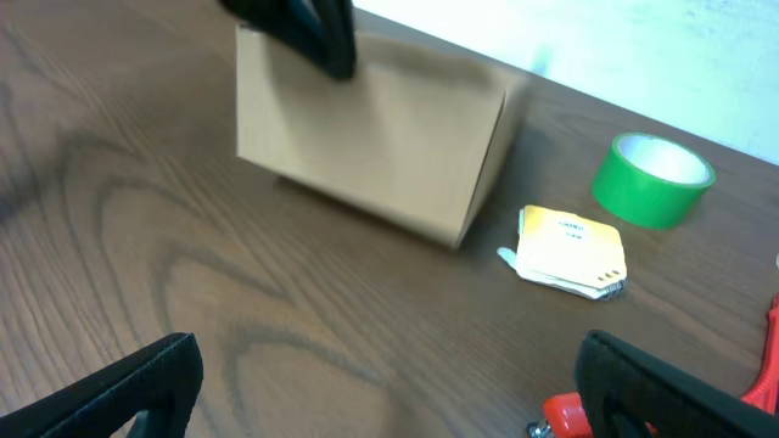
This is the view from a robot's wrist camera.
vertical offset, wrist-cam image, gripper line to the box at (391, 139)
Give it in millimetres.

9 millimetres up

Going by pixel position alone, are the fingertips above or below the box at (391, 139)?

below

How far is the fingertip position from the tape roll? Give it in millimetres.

340 millimetres

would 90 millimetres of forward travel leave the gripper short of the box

yes

